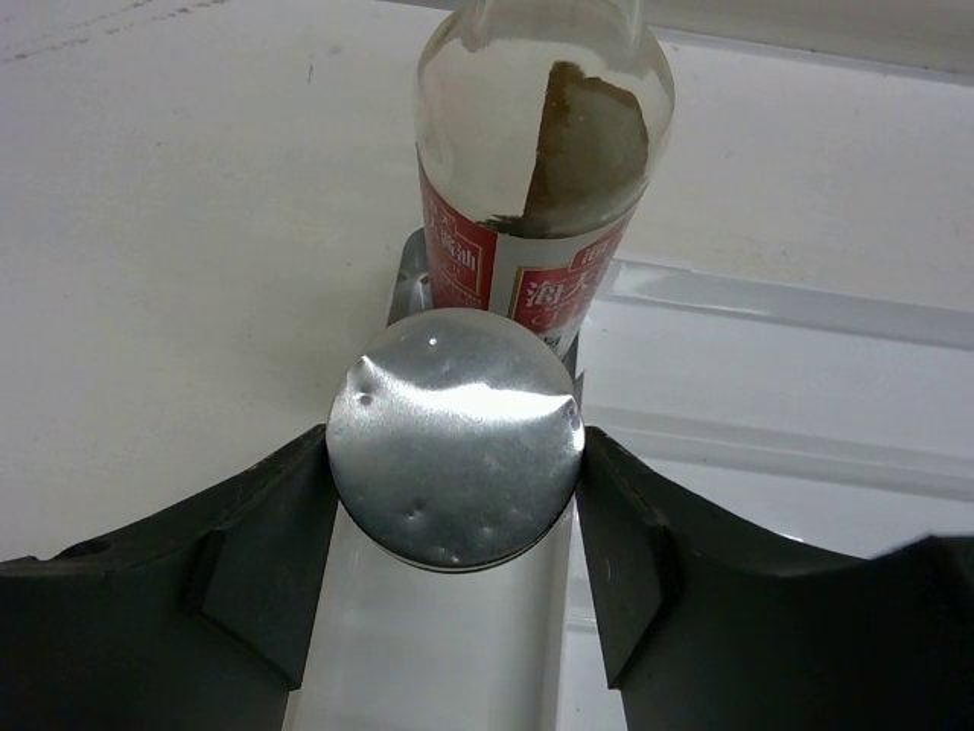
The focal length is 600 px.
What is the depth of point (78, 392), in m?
0.289
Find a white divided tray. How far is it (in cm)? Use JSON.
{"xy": [810, 410], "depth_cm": 29.5}
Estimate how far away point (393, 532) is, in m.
0.122
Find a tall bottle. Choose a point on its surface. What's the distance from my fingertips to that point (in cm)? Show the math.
Where the fingertips would meet: at (456, 440), depth ≈ 14.9 cm
Tall bottle: at (545, 95), depth ≈ 12.5 cm
Forward = object depth − fingertip depth = 12.5 − 14.9 = -2.4 cm
Right of the fingertips ≈ 1.9 cm
Down from the fingertips ≈ -7.6 cm
Straight-line distance = √(forward² + right² + down²) = √((-2.4)² + 1.9² + (-7.6)²) = 8.2 cm
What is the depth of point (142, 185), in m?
0.329
